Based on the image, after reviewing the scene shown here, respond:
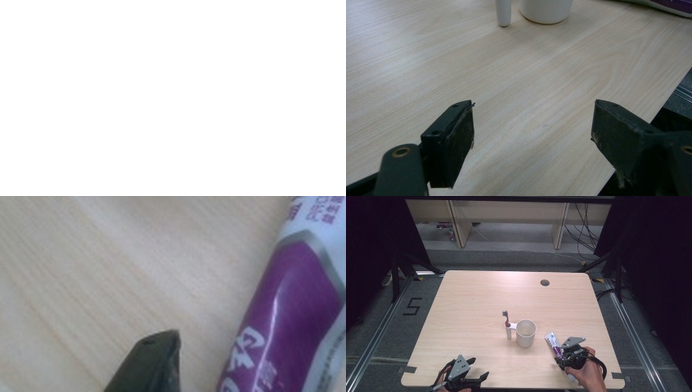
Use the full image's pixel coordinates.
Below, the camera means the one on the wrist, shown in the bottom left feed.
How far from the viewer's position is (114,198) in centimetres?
15.5

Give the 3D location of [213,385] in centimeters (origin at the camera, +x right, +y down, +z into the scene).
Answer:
(1.3, 3.0, 13.0)

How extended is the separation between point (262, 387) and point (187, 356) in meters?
0.046

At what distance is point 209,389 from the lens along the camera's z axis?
129 mm

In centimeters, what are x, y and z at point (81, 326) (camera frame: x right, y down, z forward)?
(-3.0, 1.1, 14.0)

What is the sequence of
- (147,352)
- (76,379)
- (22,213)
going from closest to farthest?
(147,352), (76,379), (22,213)

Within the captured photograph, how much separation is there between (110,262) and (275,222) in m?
0.062

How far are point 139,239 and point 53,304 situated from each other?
0.123ft

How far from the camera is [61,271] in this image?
0.147m

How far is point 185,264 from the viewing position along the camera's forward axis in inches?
5.70

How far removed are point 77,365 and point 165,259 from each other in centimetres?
4.7

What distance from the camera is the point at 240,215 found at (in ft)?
0.492

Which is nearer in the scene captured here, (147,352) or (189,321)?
(147,352)

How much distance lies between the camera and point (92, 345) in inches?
5.42

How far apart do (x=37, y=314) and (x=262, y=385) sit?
0.280ft

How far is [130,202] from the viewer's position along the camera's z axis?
0.154 metres

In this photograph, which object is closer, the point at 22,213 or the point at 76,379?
the point at 76,379

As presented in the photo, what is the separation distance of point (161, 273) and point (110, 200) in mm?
35

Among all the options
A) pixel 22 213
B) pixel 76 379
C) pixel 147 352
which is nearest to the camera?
pixel 147 352

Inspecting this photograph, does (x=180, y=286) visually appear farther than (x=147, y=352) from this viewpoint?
Yes

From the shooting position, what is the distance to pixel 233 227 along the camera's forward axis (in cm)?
14.8

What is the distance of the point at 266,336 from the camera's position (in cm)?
8.8

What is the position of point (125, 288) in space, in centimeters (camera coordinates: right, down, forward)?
(-1.6, -0.2, 14.4)
